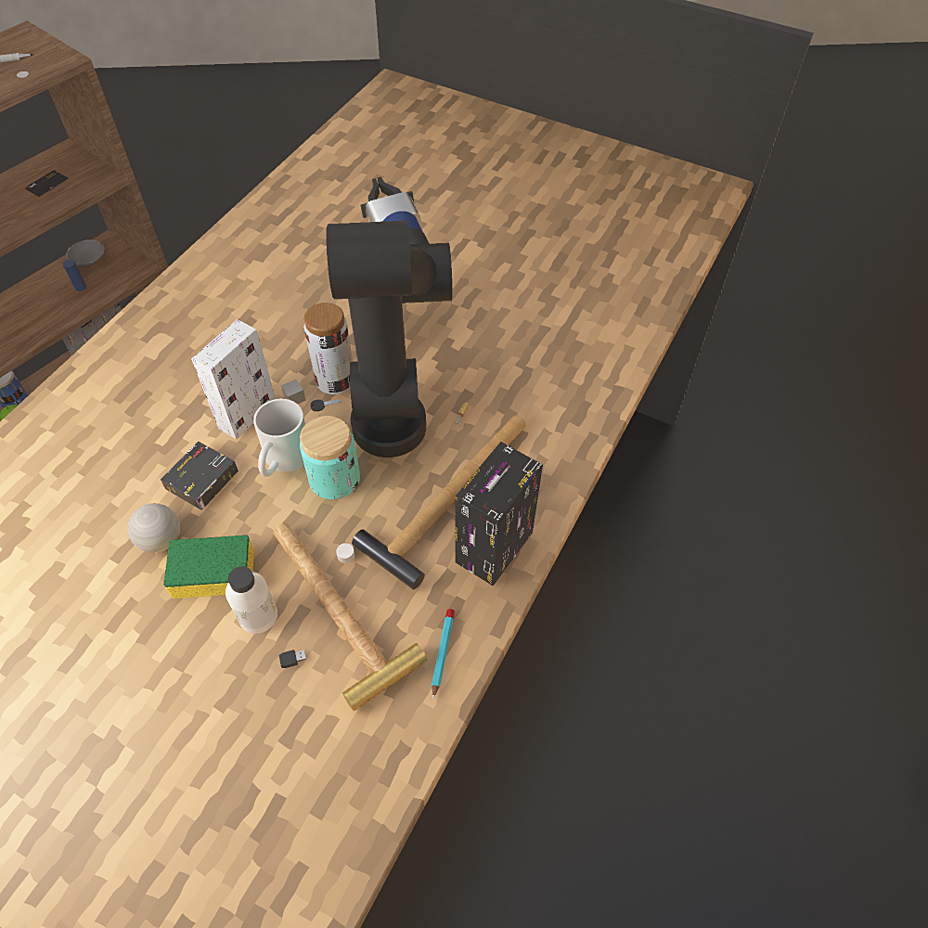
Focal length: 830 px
**Question:** Guess how far the cap seen at (345, 553) is from the lens. [mm]
**Answer:** 1137 mm

**Question:** Guess how far the box seen at (496, 512) is from the lens. [mm]
**Answer:** 992 mm

**Question:** Guess how far the sponge seen at (205, 564) is from the lens. [mm]
**Answer:** 1095 mm

**Question:** Guess how far the ball seen at (153, 527) is from the lens. [mm]
**Answer:** 1103 mm

